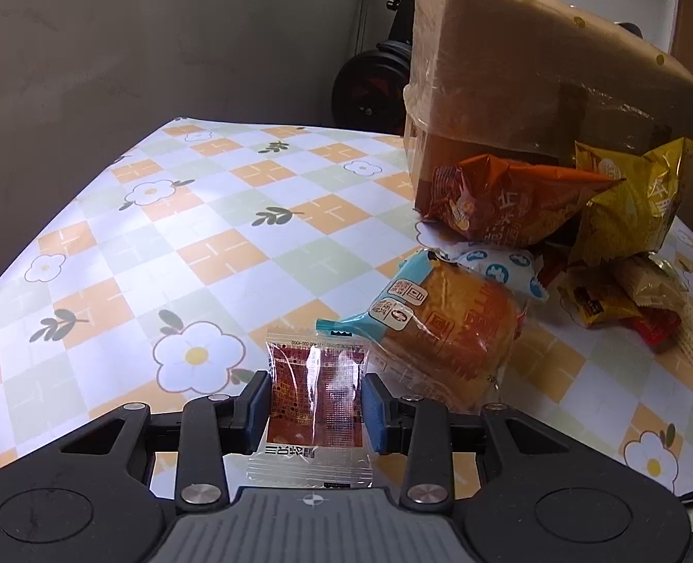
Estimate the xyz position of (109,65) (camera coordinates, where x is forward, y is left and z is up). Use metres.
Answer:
(0.763, 0.616, 0.584)

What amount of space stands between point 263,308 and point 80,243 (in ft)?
0.63

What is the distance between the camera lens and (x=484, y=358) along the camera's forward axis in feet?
0.57

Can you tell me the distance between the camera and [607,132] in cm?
26.4

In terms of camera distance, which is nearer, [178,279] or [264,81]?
[178,279]

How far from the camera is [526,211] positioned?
0.824 feet

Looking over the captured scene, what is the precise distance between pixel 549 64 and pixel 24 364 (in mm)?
443

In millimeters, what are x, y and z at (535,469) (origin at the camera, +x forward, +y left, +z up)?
(63, -38, -37)

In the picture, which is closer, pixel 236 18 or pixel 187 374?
pixel 187 374

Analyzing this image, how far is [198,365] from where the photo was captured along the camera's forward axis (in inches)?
8.24

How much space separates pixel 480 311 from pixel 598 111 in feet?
0.76

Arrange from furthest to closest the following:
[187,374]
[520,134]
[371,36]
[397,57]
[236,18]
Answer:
[371,36] → [397,57] → [236,18] → [520,134] → [187,374]

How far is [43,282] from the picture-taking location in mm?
242

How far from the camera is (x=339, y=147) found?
1.569 feet

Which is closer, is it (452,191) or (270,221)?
(452,191)

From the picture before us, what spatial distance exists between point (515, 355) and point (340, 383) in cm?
15.2

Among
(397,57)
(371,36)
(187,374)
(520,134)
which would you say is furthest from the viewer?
(371,36)

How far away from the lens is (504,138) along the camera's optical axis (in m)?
0.29

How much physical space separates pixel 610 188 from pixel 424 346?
193 mm

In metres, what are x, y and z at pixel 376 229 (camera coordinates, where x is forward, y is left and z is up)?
(0.333, -0.026, 0.045)

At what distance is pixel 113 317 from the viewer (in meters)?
0.23

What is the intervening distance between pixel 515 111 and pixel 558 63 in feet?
0.19

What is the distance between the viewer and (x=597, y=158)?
0.23 m
